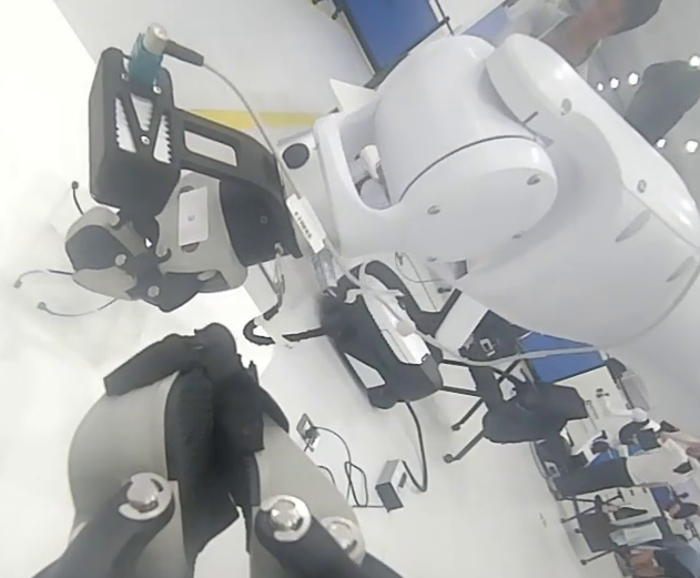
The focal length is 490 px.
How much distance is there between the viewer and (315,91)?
13.834ft

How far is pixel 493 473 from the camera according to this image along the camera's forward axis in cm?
374.6

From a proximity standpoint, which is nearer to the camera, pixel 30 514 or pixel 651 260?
pixel 30 514

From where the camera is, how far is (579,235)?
1.029 feet

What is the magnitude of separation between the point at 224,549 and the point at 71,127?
3.901 feet

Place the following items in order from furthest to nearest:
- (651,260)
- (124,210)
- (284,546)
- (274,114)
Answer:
(274,114) → (651,260) → (124,210) → (284,546)

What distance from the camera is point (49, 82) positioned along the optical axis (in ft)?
1.46

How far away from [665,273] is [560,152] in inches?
3.95

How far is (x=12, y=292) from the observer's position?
0.30 m

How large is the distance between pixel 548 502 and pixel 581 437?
24.64 inches

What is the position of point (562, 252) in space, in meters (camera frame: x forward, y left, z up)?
(0.320, -0.110, 0.014)

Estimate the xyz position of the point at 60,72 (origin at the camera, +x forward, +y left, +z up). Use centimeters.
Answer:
(47.0, 28.0, 20.4)

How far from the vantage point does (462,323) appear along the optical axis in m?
2.40

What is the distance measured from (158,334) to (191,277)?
131 millimetres

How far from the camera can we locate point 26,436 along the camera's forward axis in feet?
0.82

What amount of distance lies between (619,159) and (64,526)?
35.8 centimetres

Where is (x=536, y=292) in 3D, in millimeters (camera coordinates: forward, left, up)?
(342, -105, -8)

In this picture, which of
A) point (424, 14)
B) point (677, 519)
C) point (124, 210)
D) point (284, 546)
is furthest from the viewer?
point (424, 14)

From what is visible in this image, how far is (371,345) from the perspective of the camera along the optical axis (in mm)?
2254

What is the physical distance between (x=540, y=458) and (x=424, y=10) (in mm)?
4274

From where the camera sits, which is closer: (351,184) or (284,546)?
(284,546)

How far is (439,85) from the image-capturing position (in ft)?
0.98

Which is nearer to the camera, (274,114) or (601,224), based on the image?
(601,224)
